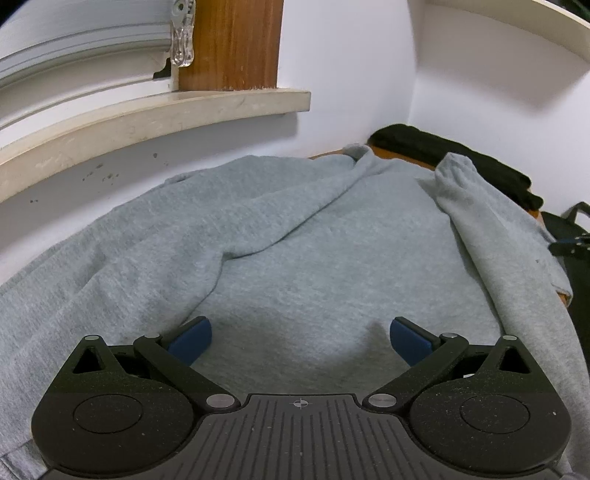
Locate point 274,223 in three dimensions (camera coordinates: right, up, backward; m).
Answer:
(-0.025, 0.023, -0.228)

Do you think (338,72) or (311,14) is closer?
(311,14)

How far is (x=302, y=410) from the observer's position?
0.057m

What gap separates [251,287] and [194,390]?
0.391 feet

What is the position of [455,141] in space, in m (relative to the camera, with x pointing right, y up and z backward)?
(0.442, 0.320, -0.675)

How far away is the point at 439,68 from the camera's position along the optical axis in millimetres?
583

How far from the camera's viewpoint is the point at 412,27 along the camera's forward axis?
497 millimetres

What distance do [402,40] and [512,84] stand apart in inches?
13.06

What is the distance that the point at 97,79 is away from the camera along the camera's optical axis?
201 millimetres

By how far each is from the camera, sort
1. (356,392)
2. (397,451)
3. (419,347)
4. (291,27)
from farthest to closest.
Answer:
(291,27), (356,392), (419,347), (397,451)

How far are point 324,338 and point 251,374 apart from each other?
4.8 cm

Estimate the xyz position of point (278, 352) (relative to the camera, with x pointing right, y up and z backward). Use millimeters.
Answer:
(-14, -57, -147)

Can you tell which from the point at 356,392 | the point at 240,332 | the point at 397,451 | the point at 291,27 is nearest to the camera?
the point at 397,451

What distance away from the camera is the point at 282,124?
35.6 cm

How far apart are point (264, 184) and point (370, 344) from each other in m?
0.194

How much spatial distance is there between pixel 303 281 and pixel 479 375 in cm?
14.1

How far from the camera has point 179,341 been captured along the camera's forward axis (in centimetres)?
10.4

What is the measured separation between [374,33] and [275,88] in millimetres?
315

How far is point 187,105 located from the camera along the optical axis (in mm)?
199

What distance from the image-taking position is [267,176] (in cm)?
29.2

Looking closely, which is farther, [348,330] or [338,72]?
[338,72]

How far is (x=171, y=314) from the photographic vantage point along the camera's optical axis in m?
0.153

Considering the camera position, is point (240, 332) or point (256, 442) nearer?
point (256, 442)
